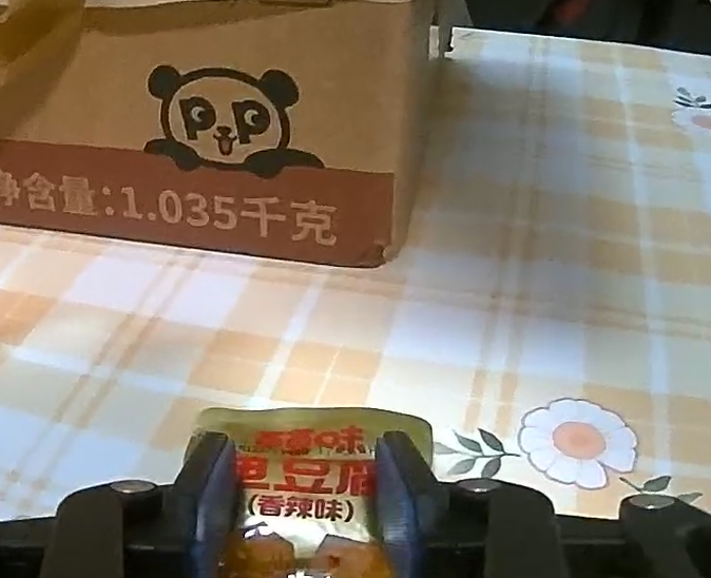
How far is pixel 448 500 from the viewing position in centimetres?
10.1

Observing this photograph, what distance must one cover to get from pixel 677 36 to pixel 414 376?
3.721 ft

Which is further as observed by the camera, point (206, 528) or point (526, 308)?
point (526, 308)

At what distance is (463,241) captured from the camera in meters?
0.269

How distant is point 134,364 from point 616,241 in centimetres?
16.8

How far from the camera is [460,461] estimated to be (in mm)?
190

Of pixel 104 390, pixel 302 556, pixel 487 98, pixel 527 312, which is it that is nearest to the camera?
pixel 302 556

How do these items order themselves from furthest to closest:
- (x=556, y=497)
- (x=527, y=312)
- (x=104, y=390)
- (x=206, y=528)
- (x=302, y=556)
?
1. (x=527, y=312)
2. (x=104, y=390)
3. (x=556, y=497)
4. (x=302, y=556)
5. (x=206, y=528)

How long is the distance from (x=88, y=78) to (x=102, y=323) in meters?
0.077

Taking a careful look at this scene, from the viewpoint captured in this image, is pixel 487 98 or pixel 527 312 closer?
pixel 527 312

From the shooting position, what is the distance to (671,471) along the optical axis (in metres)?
0.183

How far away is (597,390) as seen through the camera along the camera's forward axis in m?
0.209

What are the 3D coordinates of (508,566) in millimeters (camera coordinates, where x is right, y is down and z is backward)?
(16, 29, -77)

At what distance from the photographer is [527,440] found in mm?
195

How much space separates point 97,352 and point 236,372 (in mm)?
44

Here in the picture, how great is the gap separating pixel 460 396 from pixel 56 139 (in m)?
0.156

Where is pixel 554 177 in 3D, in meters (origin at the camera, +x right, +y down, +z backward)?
(0.080, -0.044, -0.307)

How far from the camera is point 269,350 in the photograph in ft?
0.735

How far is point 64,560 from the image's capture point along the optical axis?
2.95 inches

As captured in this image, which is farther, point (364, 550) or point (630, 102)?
point (630, 102)

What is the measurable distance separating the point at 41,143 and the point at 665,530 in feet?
0.766

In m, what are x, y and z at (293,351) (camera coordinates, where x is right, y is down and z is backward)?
(-0.018, 0.018, -0.224)

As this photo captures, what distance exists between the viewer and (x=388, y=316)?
23.6 cm
